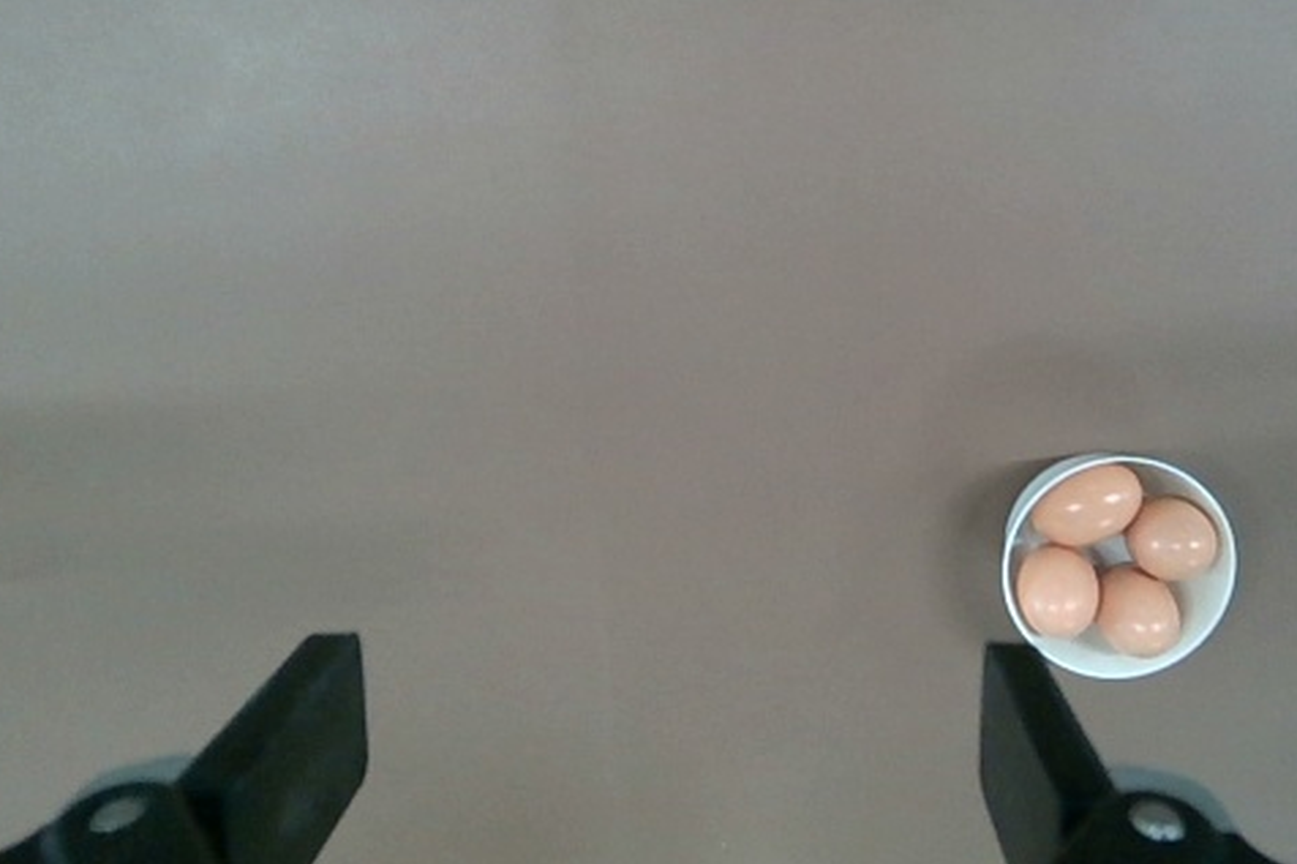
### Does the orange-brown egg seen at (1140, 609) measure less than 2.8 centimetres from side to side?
No.

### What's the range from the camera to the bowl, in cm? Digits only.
54.7

